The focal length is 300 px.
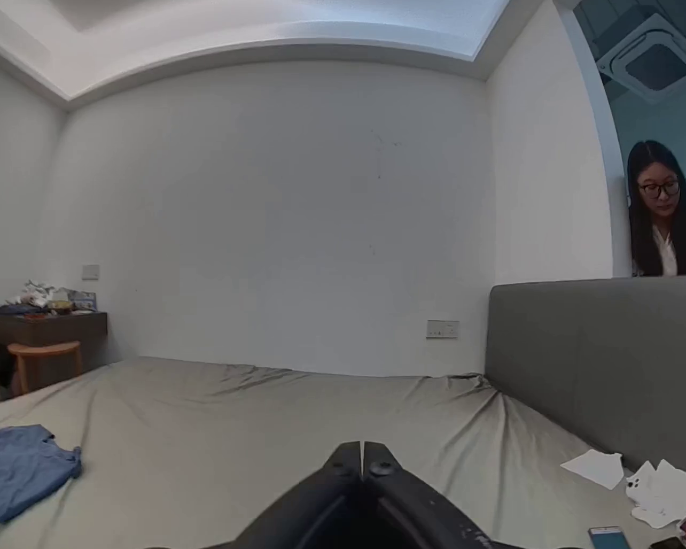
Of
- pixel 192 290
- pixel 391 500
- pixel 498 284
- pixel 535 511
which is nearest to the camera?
pixel 391 500

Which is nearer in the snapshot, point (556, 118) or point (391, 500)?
point (391, 500)

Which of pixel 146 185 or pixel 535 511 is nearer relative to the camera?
pixel 535 511

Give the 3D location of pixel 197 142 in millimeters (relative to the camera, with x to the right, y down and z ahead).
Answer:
(-868, -804, 1600)

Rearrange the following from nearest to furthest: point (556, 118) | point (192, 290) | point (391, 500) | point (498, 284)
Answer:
point (391, 500) < point (556, 118) < point (498, 284) < point (192, 290)

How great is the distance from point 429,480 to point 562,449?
43.6 centimetres

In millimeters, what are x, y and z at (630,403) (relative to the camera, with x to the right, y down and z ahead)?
(724, 301, 479)

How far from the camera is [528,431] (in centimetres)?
75.2

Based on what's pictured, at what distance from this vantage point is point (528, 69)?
111.0cm

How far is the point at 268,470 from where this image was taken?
0.580 meters

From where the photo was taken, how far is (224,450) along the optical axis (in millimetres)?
647

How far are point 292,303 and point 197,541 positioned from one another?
122.7cm

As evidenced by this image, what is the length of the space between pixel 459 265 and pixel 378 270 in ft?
1.417

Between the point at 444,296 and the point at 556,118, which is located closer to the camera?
the point at 556,118

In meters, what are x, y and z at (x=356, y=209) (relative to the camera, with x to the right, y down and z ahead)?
(0.067, -0.338, 1.553)

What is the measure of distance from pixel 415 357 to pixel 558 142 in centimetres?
122.2

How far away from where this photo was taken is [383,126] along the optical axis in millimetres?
1590

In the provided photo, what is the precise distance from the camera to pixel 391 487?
0.068 metres

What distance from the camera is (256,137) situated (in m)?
1.595

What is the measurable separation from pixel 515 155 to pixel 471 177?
0.295 m

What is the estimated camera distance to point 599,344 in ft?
2.112

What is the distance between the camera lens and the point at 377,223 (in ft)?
5.072

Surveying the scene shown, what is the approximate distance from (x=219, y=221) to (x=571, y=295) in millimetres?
1638
